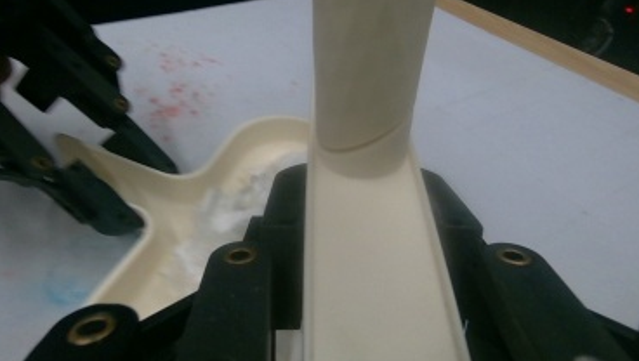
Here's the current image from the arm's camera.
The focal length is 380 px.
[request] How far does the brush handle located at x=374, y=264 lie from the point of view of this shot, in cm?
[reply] 7.4 centimeters
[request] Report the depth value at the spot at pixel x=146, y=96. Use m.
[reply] 0.285 meters
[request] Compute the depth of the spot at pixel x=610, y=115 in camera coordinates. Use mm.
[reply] 284 millimeters
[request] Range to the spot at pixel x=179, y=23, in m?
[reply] 0.384 meters
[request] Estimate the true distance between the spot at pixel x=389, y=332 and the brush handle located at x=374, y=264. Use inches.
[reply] 0.6 inches
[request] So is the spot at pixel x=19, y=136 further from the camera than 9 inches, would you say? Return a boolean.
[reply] false
